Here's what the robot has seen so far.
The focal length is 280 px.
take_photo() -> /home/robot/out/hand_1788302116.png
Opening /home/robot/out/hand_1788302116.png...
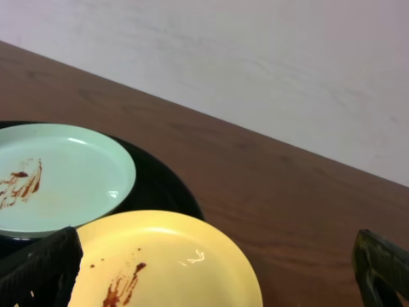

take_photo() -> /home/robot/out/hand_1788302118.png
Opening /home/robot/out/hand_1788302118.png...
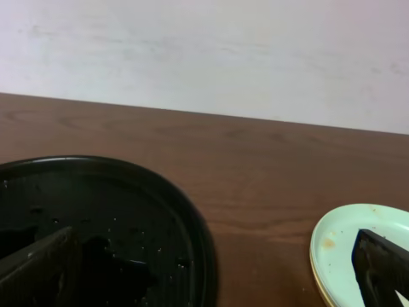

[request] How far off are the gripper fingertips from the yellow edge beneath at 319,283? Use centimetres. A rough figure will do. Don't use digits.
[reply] twenty centimetres
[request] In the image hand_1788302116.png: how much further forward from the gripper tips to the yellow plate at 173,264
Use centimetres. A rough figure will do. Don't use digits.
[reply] eleven centimetres
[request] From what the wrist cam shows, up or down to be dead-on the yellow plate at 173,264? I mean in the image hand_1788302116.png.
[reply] down
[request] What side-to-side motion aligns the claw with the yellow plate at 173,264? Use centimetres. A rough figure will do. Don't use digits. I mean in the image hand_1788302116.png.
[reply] four centimetres to the left
